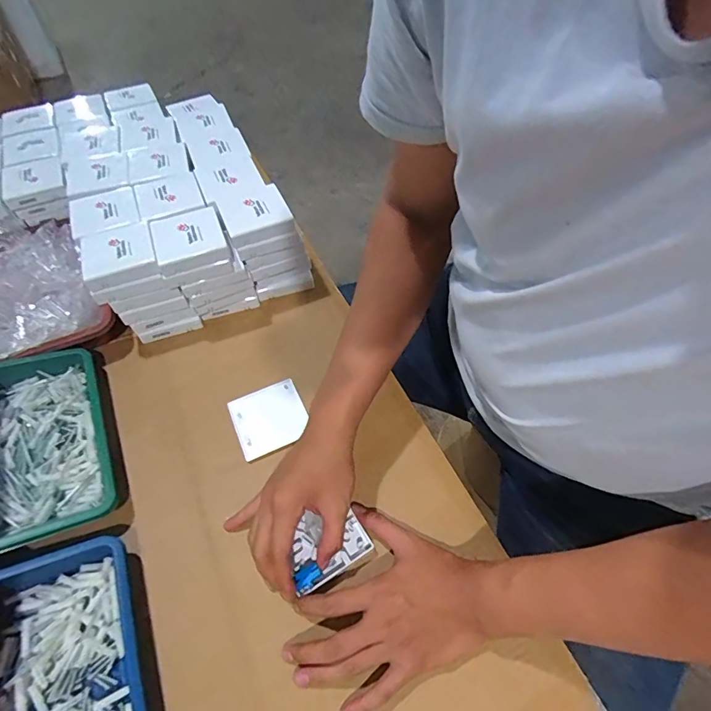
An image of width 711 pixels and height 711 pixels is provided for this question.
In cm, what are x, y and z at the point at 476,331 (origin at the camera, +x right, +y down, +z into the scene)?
(10.5, -2.1, 38.6)

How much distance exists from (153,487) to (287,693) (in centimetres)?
25.7

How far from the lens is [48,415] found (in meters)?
0.532

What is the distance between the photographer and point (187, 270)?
563 mm

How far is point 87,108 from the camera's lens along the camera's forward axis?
0.796 meters

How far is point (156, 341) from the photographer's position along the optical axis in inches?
24.56

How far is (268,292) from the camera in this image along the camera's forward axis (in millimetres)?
660

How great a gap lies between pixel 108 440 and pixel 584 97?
565 millimetres

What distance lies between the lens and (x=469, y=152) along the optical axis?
0.260m

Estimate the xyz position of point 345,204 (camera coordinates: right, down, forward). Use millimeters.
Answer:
(-47, -742, 2174)

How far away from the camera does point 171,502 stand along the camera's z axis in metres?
0.503

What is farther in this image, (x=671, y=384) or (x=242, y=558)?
(x=242, y=558)

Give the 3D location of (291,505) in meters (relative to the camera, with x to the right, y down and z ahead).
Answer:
(-0.057, 0.134, 0.393)

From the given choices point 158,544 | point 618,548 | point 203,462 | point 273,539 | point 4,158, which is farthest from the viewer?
point 4,158

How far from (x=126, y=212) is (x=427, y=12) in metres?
0.489

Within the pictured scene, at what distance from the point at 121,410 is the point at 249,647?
1.038 feet

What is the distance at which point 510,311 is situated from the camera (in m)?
0.320

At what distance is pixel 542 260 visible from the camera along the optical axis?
264mm

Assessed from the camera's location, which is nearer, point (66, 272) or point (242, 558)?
point (242, 558)

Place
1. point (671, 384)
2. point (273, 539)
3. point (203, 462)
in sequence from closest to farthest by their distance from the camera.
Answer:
point (671, 384) → point (273, 539) → point (203, 462)

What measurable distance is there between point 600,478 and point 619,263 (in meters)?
0.197

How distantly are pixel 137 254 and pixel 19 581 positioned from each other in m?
0.364

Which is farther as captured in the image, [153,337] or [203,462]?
[153,337]
